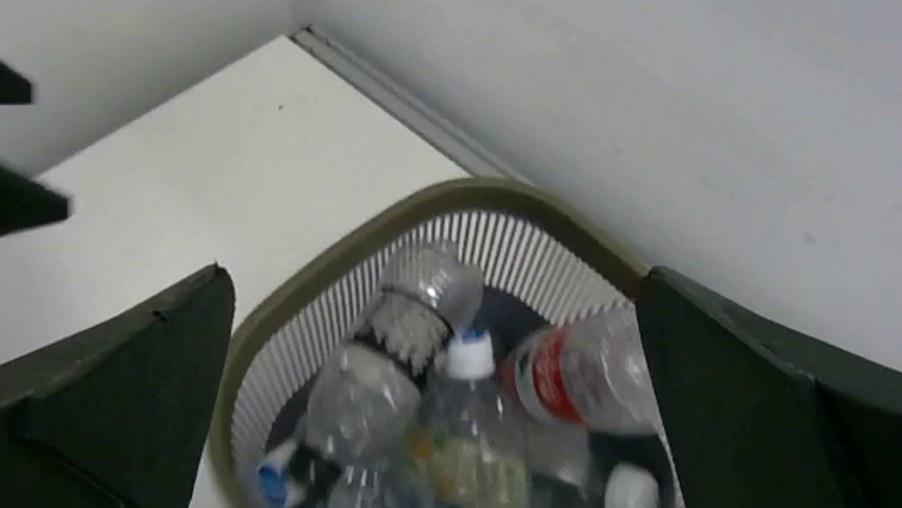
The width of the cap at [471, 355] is 2.9 centimeters.
